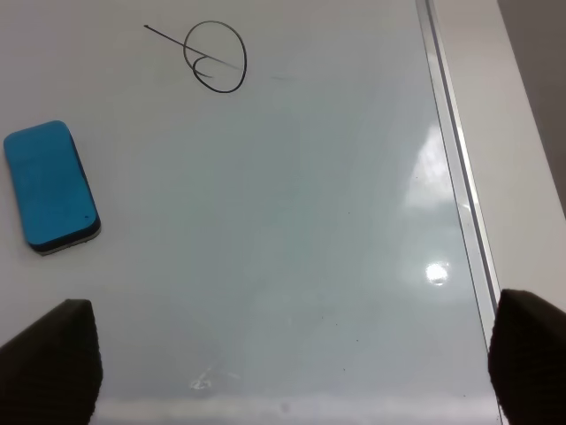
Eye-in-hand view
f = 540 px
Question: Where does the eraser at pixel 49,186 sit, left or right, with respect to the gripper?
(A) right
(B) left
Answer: (B)

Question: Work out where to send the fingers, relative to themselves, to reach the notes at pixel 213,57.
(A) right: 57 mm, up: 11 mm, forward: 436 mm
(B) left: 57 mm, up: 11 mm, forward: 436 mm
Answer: (B)

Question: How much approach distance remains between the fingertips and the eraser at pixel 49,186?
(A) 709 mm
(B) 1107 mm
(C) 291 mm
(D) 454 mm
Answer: (C)

